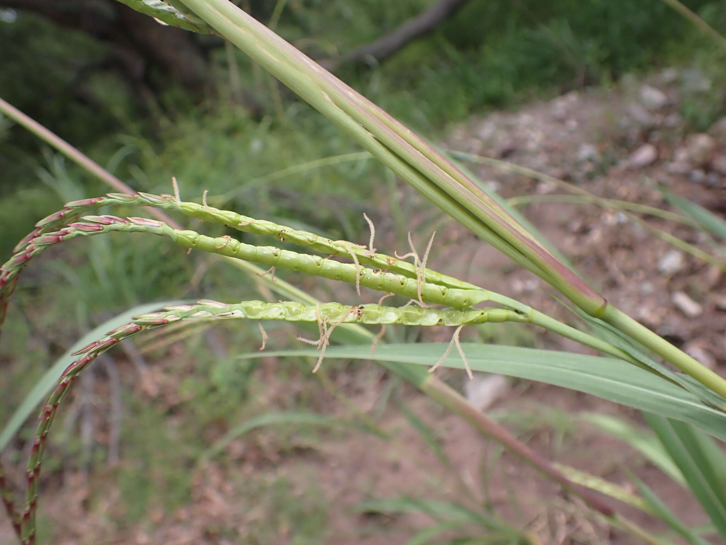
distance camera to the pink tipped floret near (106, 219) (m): 0.096
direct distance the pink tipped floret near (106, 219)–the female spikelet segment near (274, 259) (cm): 3.0
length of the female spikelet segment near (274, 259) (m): 0.088
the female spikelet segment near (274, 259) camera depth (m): 0.107
